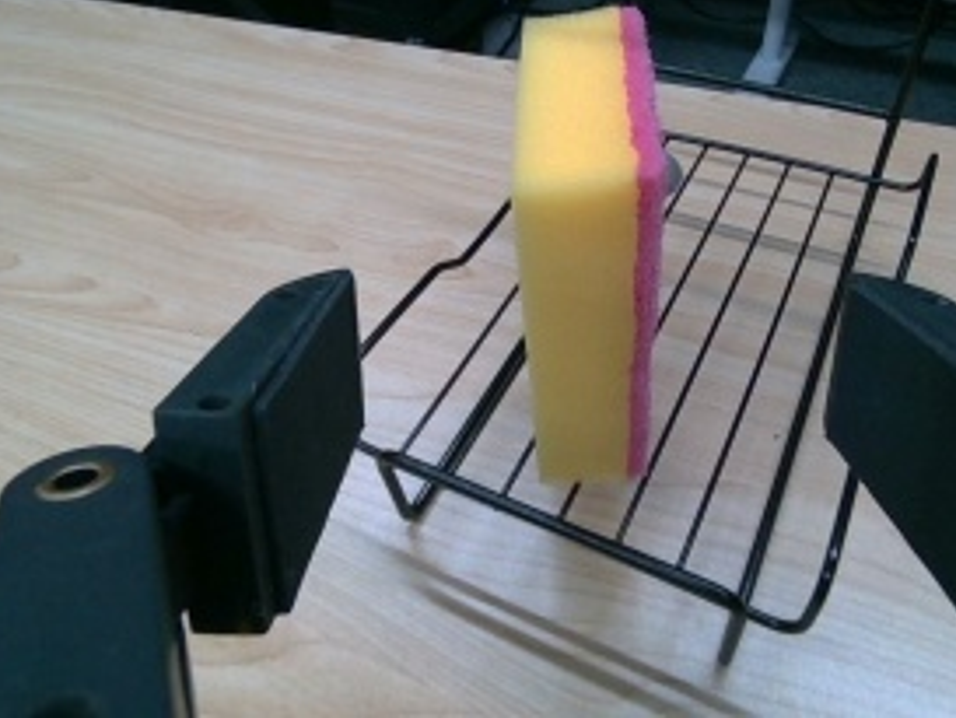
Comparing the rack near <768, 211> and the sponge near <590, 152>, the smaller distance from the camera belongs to the sponge.
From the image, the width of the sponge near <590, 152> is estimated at 2.9 centimetres.
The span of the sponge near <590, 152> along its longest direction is 12.4 centimetres.
